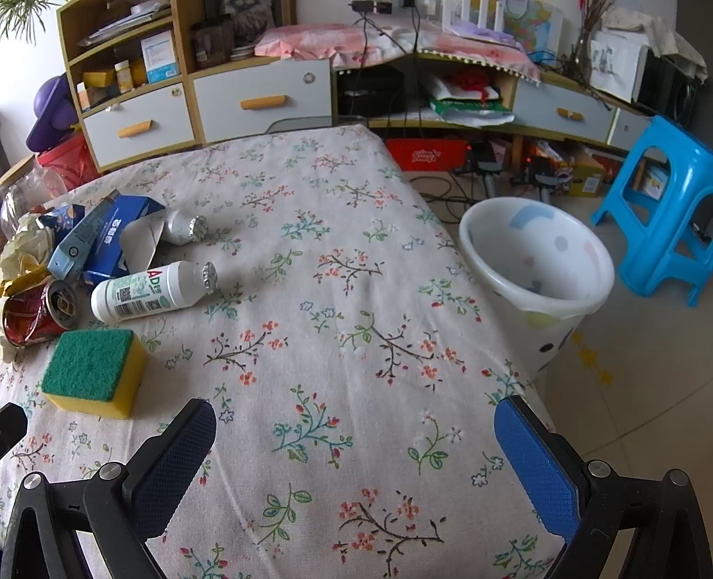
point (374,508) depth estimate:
139 mm
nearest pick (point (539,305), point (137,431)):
point (137,431)
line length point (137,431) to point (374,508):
160 mm
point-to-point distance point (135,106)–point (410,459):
962 mm
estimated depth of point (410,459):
157 mm
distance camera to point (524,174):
824 mm
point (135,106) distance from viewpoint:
565 mm
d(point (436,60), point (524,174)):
456 mm
